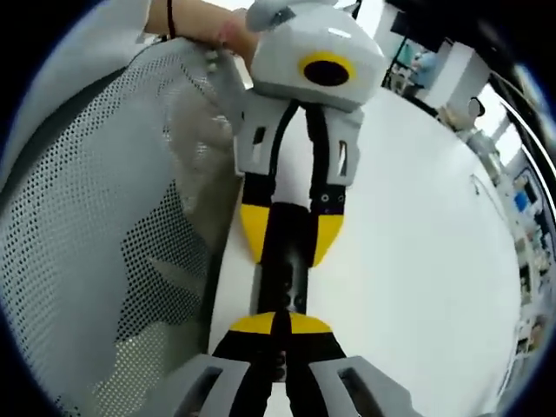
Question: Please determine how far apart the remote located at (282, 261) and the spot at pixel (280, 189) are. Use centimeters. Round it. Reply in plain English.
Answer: The distance of the remote located at (282, 261) from the spot at pixel (280, 189) is about 9cm.

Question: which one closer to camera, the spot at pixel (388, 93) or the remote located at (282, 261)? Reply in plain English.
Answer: Of the spot at pixel (388, 93) and the remote located at (282, 261), the camera is closer to the remote located at (282, 261).

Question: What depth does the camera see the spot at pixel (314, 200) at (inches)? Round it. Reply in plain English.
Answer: In this image, the depth of the spot at pixel (314, 200) is roughly 5in.

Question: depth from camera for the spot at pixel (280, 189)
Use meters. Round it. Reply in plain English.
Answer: Seen from the camera, the spot at pixel (280, 189) lies at a depth of 0.19m.

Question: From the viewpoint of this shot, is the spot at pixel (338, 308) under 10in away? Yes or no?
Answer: Yes

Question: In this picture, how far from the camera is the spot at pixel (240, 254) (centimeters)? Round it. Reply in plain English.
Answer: From the viewpoint of this photo, the spot at pixel (240, 254) is 16cm away.

